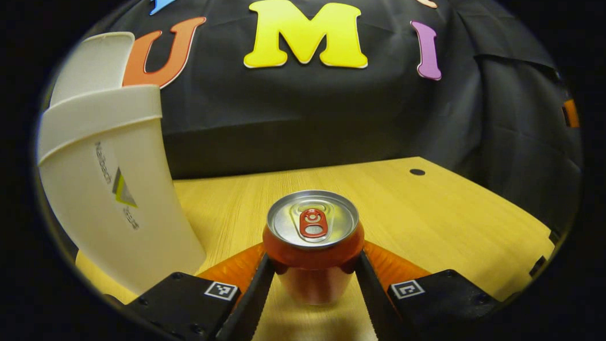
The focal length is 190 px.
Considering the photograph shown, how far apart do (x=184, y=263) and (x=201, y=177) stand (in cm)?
38.8

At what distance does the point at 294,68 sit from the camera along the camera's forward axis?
402 millimetres

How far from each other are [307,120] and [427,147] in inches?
19.22

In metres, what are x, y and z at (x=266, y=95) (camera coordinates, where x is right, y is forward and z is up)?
(-0.094, 0.419, 0.214)

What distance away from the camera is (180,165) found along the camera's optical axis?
0.48 meters

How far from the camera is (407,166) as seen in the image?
526 mm

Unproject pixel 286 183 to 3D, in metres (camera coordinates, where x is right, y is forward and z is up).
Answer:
(-0.043, 0.487, -0.039)

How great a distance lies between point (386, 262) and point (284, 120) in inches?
17.05

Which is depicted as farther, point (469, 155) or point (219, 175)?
point (469, 155)

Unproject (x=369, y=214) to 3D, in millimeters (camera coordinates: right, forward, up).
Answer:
(126, 326, -97)

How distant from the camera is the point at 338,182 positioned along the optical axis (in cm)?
46.5

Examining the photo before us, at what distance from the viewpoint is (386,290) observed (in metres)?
0.07

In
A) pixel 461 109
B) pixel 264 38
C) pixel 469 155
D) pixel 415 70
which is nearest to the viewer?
pixel 264 38

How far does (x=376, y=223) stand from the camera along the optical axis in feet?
0.98

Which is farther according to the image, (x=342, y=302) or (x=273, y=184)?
(x=273, y=184)

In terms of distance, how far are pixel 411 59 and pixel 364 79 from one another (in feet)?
0.67

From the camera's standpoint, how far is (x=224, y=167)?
0.51 metres

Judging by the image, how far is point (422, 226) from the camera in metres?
0.26

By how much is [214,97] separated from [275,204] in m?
0.42

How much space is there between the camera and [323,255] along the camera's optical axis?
0.09 meters

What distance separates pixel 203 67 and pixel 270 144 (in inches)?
12.38

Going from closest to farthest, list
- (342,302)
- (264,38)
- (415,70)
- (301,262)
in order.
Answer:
(301,262), (342,302), (264,38), (415,70)

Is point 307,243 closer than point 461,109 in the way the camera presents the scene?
Yes
